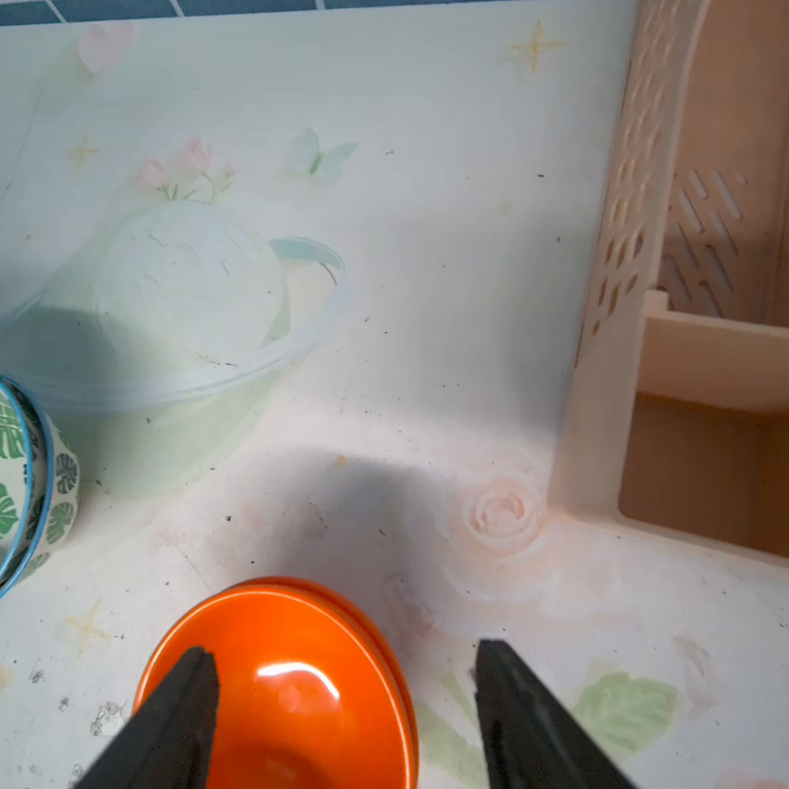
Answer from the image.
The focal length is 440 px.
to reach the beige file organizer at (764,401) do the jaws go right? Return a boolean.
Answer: True
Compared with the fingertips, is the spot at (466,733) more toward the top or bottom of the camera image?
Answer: Bottom
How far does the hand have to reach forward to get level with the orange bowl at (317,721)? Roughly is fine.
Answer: 2 inches
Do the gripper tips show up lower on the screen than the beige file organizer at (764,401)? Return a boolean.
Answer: True
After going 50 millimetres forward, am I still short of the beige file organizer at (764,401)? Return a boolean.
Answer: True
